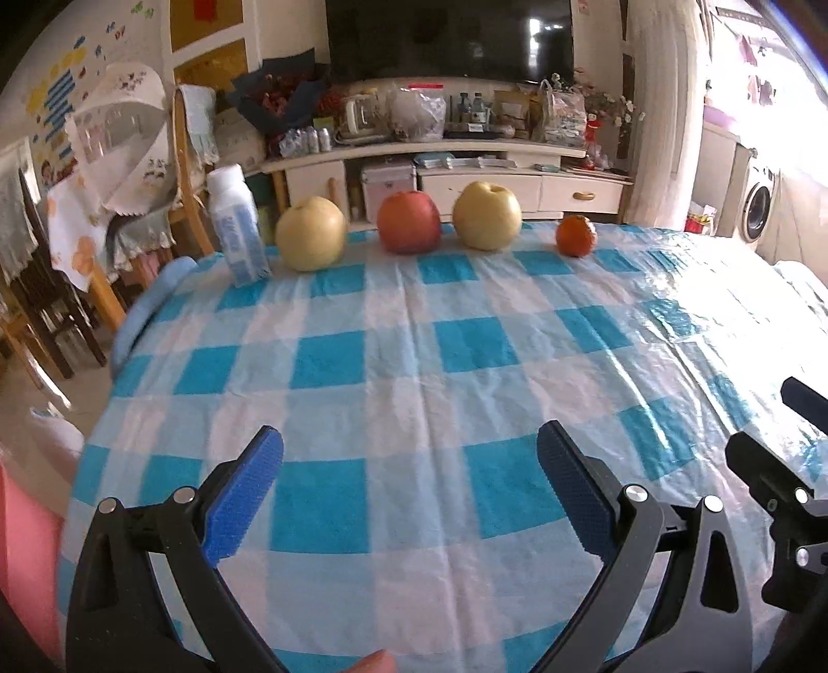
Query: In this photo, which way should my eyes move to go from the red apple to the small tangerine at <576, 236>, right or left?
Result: Right.
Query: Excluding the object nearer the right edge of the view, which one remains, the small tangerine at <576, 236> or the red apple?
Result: The red apple.
